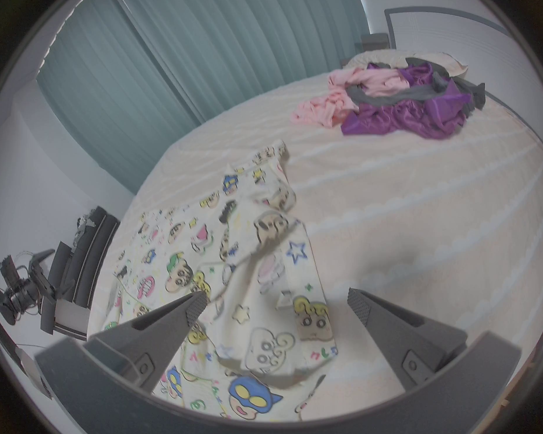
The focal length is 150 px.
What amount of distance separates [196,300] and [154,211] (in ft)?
1.522

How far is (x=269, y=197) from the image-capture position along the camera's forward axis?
0.618ft

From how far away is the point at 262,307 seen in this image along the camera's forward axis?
0.142 metres

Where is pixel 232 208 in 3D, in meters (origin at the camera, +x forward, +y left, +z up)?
(0.243, 0.064, 0.015)

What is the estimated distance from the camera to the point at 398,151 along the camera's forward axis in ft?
0.621

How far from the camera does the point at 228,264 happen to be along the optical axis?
17.6 cm

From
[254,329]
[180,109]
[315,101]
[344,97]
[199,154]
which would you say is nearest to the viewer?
[254,329]

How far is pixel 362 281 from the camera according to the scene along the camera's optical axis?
12.6 cm

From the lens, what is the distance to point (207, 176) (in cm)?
37.8

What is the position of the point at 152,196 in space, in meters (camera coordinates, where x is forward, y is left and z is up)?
(0.516, 0.485, 0.083)

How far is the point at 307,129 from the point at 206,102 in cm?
132.1

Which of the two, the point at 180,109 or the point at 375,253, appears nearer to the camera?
the point at 375,253

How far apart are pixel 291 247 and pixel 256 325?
0.094 metres

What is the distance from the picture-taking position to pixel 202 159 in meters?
0.477

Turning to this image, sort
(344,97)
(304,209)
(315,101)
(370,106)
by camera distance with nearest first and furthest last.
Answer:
(304,209) < (370,106) < (344,97) < (315,101)

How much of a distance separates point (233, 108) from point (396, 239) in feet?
3.695

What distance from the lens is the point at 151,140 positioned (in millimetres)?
1275

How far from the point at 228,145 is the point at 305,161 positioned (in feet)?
1.010

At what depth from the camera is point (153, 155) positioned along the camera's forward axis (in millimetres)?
1428

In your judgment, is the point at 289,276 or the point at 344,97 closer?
the point at 289,276

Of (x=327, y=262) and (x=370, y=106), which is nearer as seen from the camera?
(x=327, y=262)

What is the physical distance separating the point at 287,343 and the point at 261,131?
1.548ft

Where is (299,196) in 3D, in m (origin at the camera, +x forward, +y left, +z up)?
(0.215, -0.041, 0.030)
